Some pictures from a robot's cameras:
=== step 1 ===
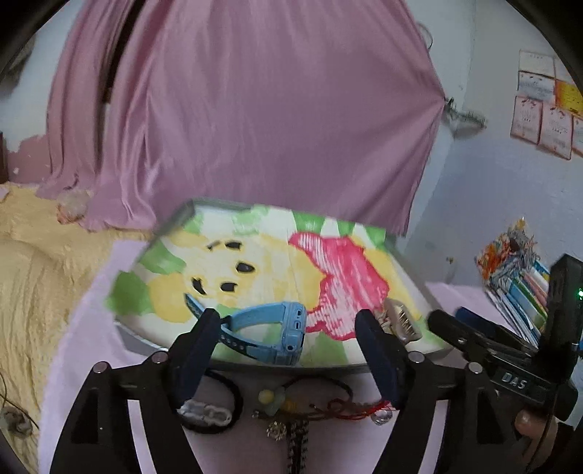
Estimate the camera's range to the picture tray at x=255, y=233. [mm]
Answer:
326
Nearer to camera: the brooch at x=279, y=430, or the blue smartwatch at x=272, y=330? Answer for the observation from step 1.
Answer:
brooch
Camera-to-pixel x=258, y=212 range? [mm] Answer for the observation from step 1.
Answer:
339
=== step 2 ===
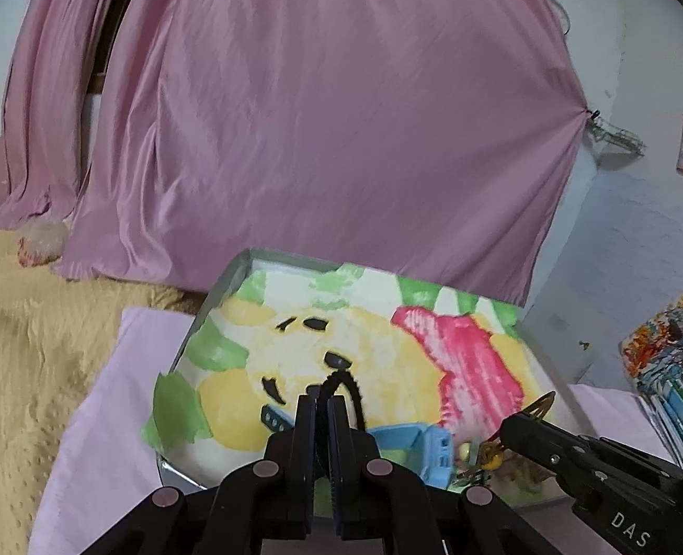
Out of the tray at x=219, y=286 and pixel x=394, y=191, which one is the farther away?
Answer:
pixel x=394, y=191
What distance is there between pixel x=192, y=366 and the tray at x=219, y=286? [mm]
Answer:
89
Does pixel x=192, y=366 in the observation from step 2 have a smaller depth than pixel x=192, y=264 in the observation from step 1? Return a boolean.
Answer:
true
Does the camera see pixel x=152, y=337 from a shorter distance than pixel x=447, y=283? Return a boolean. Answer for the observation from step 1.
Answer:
true
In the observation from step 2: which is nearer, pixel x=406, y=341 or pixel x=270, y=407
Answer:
pixel x=270, y=407
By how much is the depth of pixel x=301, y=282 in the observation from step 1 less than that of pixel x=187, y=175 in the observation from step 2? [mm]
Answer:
474
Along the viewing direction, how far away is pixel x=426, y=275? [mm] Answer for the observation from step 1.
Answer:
1208
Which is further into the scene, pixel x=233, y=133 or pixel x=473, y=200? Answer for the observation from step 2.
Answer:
pixel x=473, y=200
